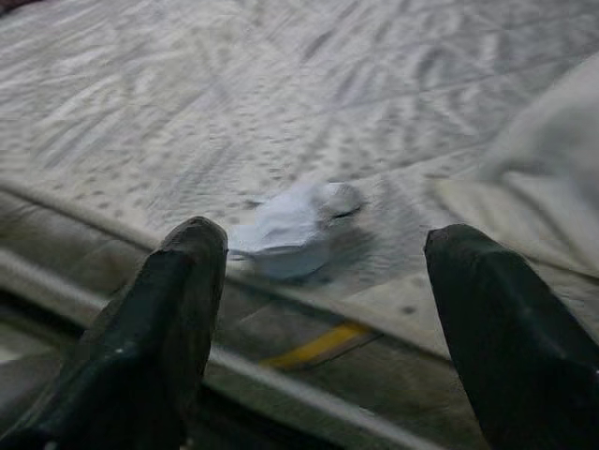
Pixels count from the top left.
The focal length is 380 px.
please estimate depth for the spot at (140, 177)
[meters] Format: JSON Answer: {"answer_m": 0.330}
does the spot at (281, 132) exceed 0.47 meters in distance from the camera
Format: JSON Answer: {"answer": false}
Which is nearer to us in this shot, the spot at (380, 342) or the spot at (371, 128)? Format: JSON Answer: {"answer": "spot at (380, 342)"}
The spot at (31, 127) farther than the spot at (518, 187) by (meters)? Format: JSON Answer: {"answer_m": 0.130}
